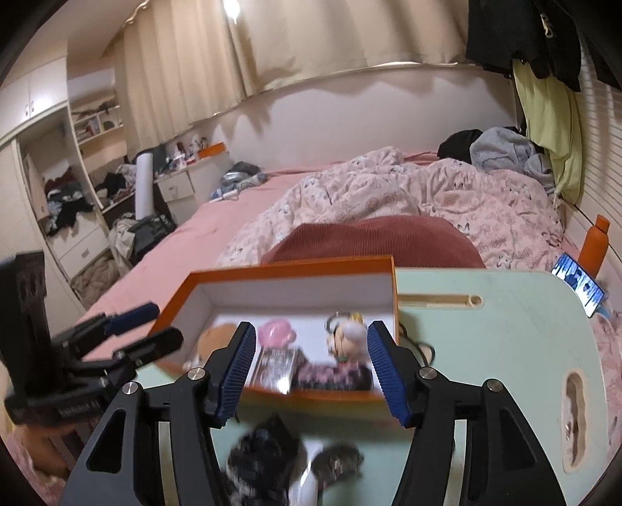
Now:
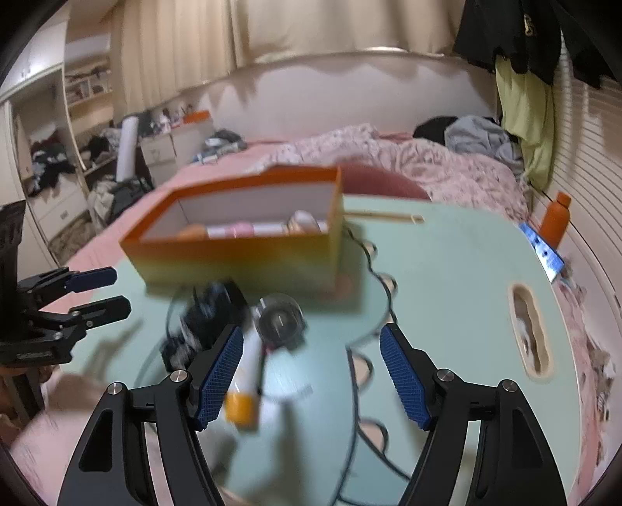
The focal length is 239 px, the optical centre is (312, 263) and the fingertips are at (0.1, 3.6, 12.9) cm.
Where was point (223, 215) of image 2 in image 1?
[253, 303]
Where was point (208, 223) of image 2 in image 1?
[237, 308]
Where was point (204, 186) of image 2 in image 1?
[230, 271]
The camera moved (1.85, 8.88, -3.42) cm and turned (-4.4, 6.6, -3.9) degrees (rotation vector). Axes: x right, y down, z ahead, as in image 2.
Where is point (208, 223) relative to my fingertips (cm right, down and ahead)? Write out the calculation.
In image 1: (237, 308)
Lens distortion: too large to triangulate
Depth: about 32.8 cm
Right of the camera: about -15.4 cm
Down from the camera: about -6.0 cm
From the fingertips = (right, down, depth) - fingertips = (-15.4, -6.0, 32.8) - (0.1, 3.6, 12.9) = (-15.5, -9.6, 19.9) cm
Would the fingertips close on that exact spot? no
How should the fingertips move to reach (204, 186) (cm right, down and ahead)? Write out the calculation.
In image 1: (230, 271)
Lens distortion: too large to triangulate
Depth: about 28.9 cm
Right of the camera: about -14.6 cm
Down from the camera: about -10.5 cm
From the fingertips = (right, down, depth) - fingertips = (-14.6, -10.5, 28.9) - (0.1, 3.6, 12.9) = (-14.7, -14.1, 16.0) cm
Would the fingertips close on that exact spot? no
